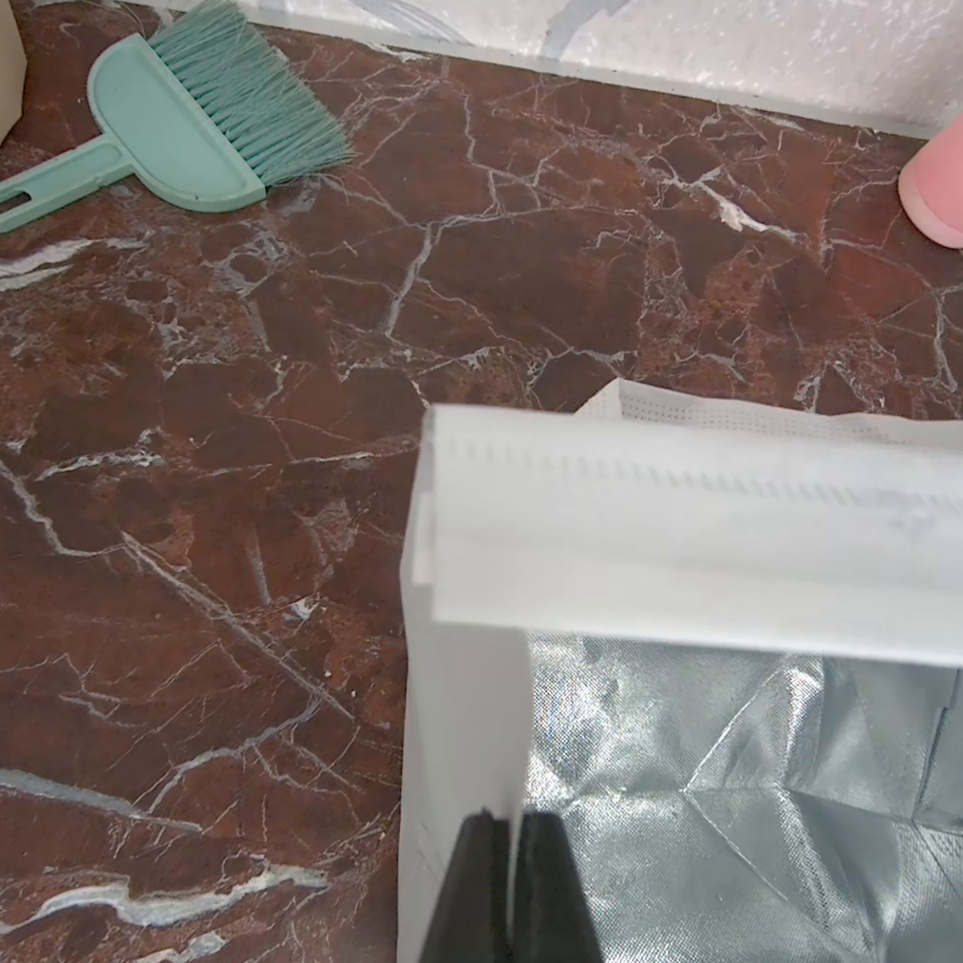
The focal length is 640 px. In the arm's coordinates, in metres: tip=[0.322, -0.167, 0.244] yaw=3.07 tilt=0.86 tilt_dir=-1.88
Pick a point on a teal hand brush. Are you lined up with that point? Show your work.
Teal hand brush: pixel (187, 136)
Going straight down, the gripper lands at: (389, 773)
Offset right in the image: about -0.138 m
Offset up in the image: about 0.324 m
Image right, in the arm's axes = (cos(yaw), sin(yaw)) = (cos(3.07), sin(3.07)) = (-0.997, 0.072)
Image up, in the arm's axes = (-sin(yaw), cos(yaw)) = (-0.072, -0.997)
Move = offset right * image right + offset up * image up = -0.138 * (-0.997, 0.072) + 0.324 * (-0.072, -0.997) = (0.114, -0.333) m
Goal = tip + move = (0.322, -0.167) + (0.114, -0.333) = (0.436, -0.500) m
Length of the move = sqrt(0.114^2 + (-0.333)^2) = 0.352 m
Lined up (within 0.02 m)? 0.352 >= 0.02, so no
